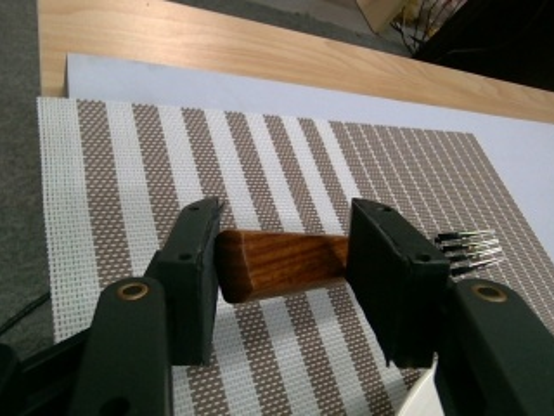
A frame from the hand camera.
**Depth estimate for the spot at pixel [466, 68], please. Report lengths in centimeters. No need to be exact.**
The spot at pixel [466, 68] appears at a camera distance of 162 cm.

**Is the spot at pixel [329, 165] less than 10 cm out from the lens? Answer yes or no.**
No

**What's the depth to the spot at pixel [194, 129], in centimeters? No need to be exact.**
Relative to the camera, the spot at pixel [194, 129] sits at a depth of 17 cm.

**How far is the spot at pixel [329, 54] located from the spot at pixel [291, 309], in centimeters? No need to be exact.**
The straight-line distance between the spot at pixel [329, 54] and the spot at pixel [291, 309] is 23 cm.

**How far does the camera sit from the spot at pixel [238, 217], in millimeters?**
Along the camera's viewing axis, the spot at pixel [238, 217] is 163 mm out.

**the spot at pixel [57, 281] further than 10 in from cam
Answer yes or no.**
No

